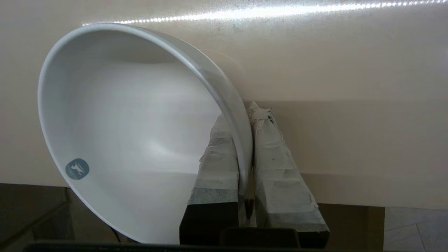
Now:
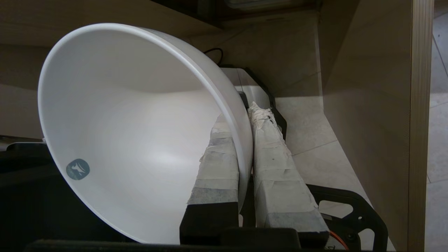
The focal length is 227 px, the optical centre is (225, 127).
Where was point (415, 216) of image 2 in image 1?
out of view
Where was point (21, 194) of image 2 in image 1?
out of view
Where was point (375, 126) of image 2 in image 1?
out of view
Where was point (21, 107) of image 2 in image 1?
out of view
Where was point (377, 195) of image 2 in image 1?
out of view
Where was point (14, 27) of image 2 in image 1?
out of view
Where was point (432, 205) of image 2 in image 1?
out of view
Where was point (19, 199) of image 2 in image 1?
out of view
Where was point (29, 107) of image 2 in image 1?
out of view
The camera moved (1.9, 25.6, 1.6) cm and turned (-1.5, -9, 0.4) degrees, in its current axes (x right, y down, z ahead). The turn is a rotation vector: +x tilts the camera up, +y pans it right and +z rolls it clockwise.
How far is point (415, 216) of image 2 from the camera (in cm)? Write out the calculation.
Same point in image 1: out of view, so can't triangulate
Depth ~ 27.0 cm
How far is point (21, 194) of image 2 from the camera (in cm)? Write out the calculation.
Same point in image 1: out of view, so can't triangulate
Depth ~ 33.3 cm
